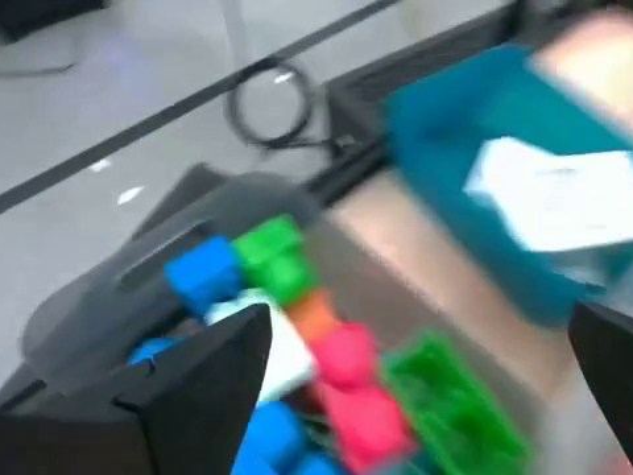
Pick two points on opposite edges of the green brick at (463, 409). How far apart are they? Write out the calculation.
True size ~ 3.4 cm
Endpoints: (423, 441), (488, 391)
Apparent size = sqrt((488 - 423)**2 + (441 - 391)**2) = 82 px
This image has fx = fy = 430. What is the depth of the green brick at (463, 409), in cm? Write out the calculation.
Distance from the camera = focal length * true size / apparent size = 430 * 3.4 / 82 = 17.8 cm
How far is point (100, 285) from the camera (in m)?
0.202
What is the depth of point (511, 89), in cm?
34.3
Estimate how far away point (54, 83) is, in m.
1.597
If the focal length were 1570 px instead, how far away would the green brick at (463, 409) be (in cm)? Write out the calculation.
Distance from the camera = focal length * true size / apparent size = 1570 * 3.4 / 82 = 65.1 cm
